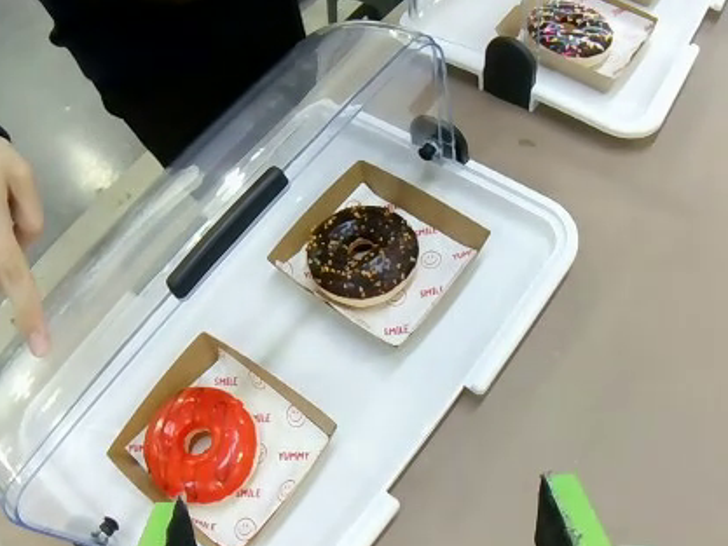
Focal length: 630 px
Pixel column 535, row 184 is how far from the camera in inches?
22.4 inches

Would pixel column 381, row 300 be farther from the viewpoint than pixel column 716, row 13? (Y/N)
N

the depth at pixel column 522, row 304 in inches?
19.1 inches

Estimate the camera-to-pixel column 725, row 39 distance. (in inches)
25.1 inches

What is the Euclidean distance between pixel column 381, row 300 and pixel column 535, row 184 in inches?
7.5 inches

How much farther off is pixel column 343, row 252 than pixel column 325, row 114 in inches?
5.0 inches

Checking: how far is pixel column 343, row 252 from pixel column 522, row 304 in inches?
6.0 inches

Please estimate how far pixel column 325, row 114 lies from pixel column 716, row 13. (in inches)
22.9 inches

